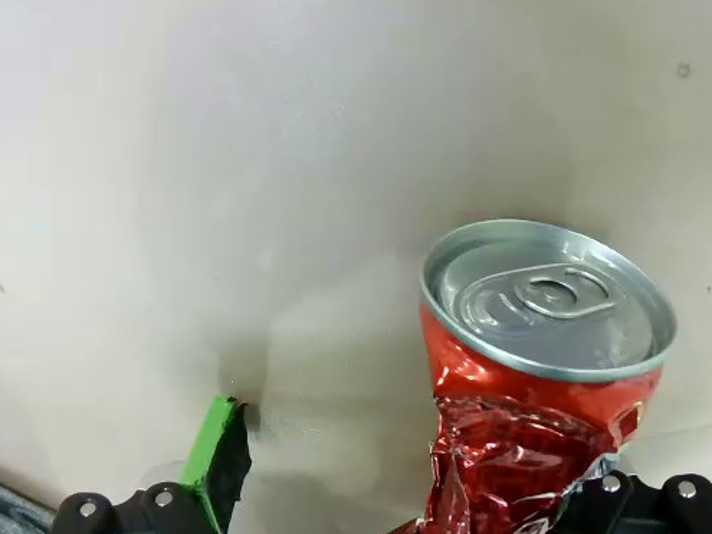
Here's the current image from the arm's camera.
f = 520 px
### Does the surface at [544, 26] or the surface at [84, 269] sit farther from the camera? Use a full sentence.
Of the surface at [544, 26] and the surface at [84, 269], the more distant from the viewpoint is the surface at [84, 269].

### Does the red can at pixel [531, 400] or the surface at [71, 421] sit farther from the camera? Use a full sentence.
Of the red can at pixel [531, 400] and the surface at [71, 421], the more distant from the viewpoint is the surface at [71, 421].

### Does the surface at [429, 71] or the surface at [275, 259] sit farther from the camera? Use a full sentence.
Of the surface at [429, 71] and the surface at [275, 259], the more distant from the viewpoint is the surface at [275, 259].

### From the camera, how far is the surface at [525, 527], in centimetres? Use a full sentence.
The camera sees the surface at [525, 527] at a depth of 10.7 centimeters.

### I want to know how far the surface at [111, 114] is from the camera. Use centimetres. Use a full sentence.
As far as I can tell, the surface at [111, 114] is 11.1 centimeters from the camera.

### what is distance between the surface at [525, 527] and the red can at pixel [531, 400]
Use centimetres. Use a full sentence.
A straight line from the surface at [525, 527] to the red can at pixel [531, 400] would be 3.4 centimeters long.

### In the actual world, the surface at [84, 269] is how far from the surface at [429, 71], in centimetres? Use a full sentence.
The segment joining the surface at [84, 269] and the surface at [429, 71] has a length of 10.5 centimeters.

